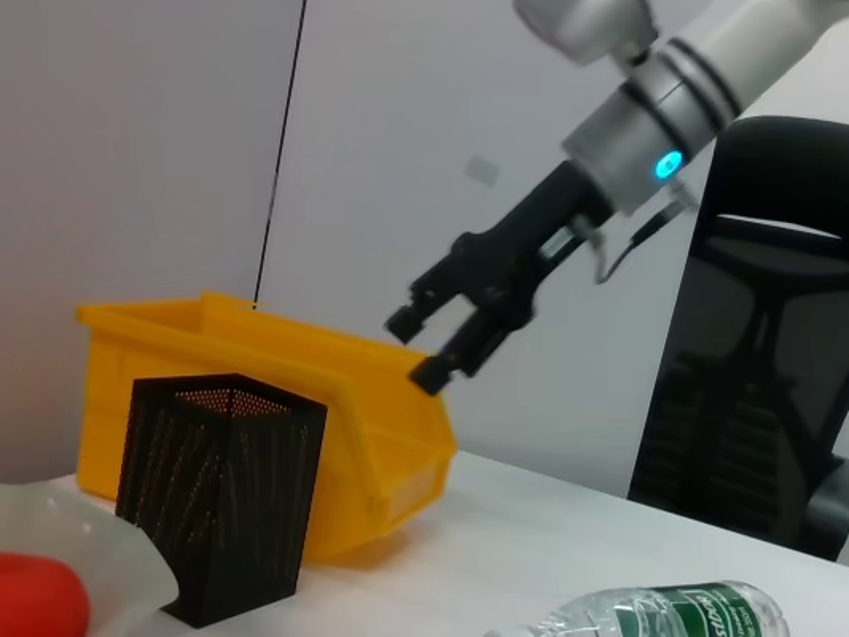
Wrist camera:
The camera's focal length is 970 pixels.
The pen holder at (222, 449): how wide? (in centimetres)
9.5 cm

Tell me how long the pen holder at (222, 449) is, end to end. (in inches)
5.6 in

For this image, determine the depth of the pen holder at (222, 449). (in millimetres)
462 mm

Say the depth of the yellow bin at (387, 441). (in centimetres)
68.1 cm

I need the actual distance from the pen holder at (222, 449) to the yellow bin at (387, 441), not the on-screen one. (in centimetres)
22.5 cm

